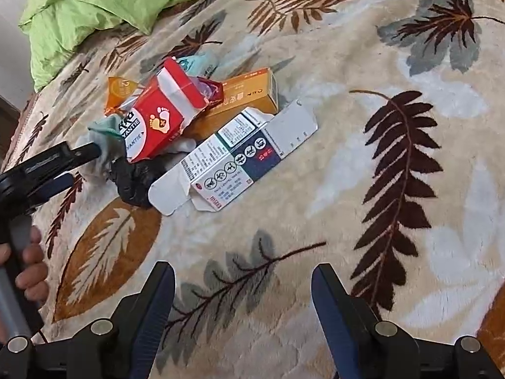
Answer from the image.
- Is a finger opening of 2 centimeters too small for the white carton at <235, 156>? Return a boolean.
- True
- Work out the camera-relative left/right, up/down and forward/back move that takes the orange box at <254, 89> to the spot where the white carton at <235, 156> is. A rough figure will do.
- Left: 2 centimeters, down: 7 centimeters and back: 4 centimeters
